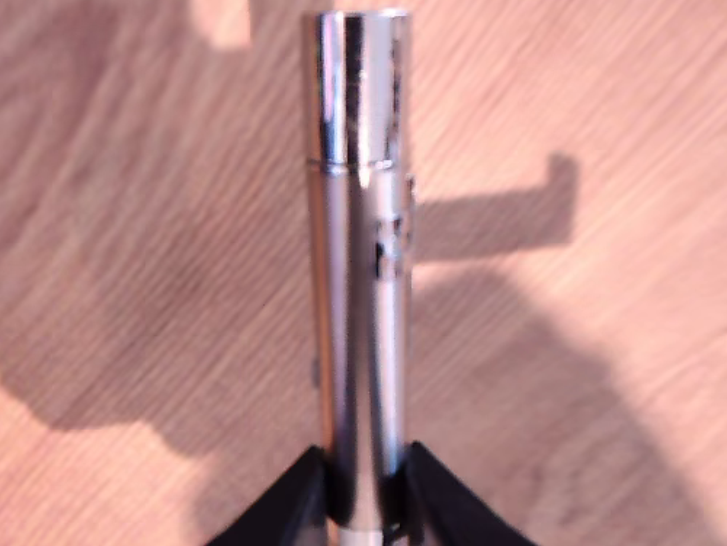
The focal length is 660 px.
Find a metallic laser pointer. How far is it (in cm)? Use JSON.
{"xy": [355, 51], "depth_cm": 8.8}
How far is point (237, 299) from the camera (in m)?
0.16
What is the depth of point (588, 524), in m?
0.20
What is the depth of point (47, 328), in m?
0.15
